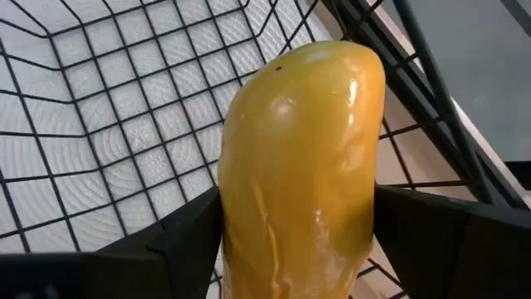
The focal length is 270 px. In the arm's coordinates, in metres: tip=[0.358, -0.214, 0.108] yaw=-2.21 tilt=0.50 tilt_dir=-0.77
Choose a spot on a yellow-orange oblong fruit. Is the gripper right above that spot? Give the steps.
Yellow-orange oblong fruit: pixel (299, 158)
Spot straight below the gripper: (294, 196)
Error right in the image: about -0.006 m
Error up in the image: about 0.011 m
Image right, in the arm's axes = (cos(yaw), sin(yaw)) = (cos(-2.21), sin(-2.21)) = (-0.597, -0.803)
Image up, in the arm's axes = (-sin(yaw), cos(yaw)) = (0.803, -0.597)
Move = error right * image right + error up * image up = -0.006 * (-0.597, -0.803) + 0.011 * (0.803, -0.597) = (0.012, -0.002) m
Goal = tip + move = (0.358, -0.214) + (0.012, -0.002) = (0.370, -0.216) m
Distance to move = sqrt(0.012^2 + (-0.002)^2) = 0.012 m
Lined up (within 0.02 m)? 0.012 < 0.02, so yes
